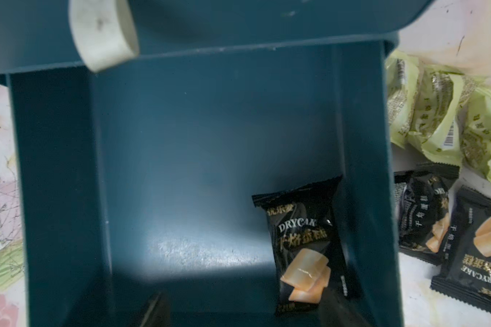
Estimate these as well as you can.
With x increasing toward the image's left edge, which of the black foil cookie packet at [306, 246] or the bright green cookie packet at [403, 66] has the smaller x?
the bright green cookie packet
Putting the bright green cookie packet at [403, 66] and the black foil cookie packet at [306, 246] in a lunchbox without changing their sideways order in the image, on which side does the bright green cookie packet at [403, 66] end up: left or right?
right
